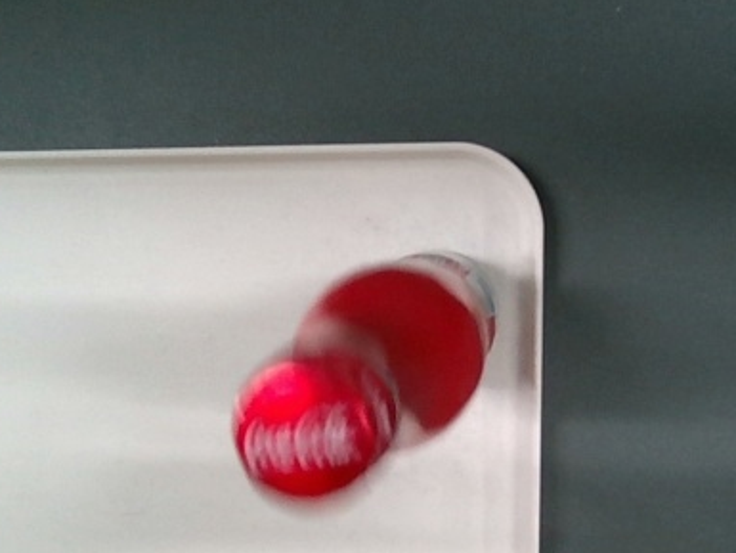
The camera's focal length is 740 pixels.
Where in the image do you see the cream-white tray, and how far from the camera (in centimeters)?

column 50, row 347, 34 centimeters

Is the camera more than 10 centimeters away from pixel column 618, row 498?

Yes

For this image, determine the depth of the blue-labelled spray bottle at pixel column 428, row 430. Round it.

I don't see any blue-labelled spray bottle in this image.

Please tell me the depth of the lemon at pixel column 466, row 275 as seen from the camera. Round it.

The camera can't see the lemon from here.

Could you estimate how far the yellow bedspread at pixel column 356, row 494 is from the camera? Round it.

There isn't a yellow bedspread in this view.

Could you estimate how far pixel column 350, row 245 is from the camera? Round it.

Approximately 31 centimeters.

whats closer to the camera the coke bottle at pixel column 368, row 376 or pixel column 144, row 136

The coke bottle at pixel column 368, row 376 sits closer.

